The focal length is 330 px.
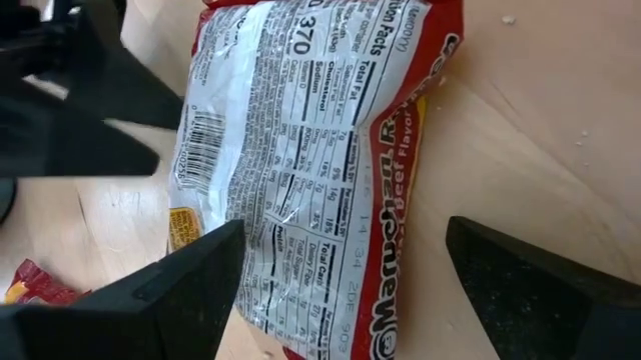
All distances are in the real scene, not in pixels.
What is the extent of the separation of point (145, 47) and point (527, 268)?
24.6cm

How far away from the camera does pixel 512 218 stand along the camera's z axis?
10.2cm

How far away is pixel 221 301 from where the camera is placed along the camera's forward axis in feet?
0.276

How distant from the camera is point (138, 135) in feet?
0.708

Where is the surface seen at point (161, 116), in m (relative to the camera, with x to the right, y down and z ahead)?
(-0.086, -0.034, 0.175)

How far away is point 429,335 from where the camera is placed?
0.113 metres

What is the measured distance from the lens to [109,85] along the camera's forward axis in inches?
6.66

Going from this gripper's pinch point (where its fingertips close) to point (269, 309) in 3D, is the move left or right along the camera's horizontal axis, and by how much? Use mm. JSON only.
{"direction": "left", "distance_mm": 27}

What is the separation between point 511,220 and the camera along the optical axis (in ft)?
0.334

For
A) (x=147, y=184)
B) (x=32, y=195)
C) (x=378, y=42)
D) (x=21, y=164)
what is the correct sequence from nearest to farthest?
(x=378, y=42) → (x=21, y=164) → (x=147, y=184) → (x=32, y=195)

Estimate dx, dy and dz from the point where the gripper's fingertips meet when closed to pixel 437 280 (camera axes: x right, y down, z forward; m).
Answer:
(0.030, 0.017, 0.003)

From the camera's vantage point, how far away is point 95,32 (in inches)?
6.19

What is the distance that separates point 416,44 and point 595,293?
7.0 centimetres

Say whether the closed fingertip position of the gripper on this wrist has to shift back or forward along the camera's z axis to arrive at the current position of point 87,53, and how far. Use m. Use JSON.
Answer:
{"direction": "forward", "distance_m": 0.054}

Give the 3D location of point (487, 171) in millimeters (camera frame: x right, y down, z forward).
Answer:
(55, -3, 106)

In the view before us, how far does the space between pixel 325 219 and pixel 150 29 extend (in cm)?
19.9

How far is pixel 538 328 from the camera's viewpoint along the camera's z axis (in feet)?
0.237

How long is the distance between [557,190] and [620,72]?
1.43 inches

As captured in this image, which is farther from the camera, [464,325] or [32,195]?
[32,195]

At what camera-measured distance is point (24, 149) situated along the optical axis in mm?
114

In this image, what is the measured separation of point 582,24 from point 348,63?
0.071m

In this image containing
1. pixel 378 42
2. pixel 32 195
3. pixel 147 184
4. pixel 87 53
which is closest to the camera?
pixel 378 42

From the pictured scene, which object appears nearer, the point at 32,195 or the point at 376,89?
the point at 376,89

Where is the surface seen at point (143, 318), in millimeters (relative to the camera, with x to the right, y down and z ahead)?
(-29, 23, 53)

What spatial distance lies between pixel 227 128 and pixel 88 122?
0.168 ft

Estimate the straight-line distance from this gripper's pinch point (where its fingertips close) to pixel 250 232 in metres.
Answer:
0.034

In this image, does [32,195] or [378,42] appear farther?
[32,195]
